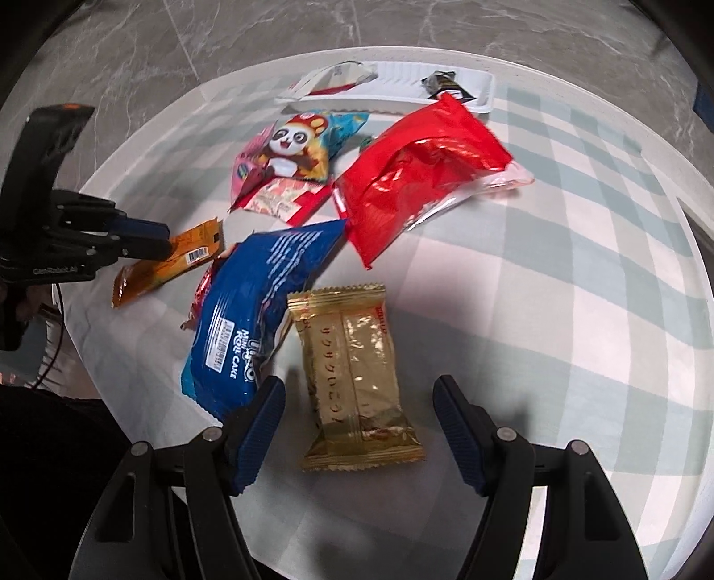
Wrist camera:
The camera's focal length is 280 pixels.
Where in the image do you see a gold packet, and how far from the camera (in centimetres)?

[352, 370], 12 cm

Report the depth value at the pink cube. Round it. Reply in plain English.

I don't see any pink cube in this image.

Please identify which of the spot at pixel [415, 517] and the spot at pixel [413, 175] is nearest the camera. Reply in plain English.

The spot at pixel [415, 517] sits closer.

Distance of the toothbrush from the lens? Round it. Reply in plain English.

I can't tell, because I don't see any toothbrush.

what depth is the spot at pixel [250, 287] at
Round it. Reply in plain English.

About 13 cm.

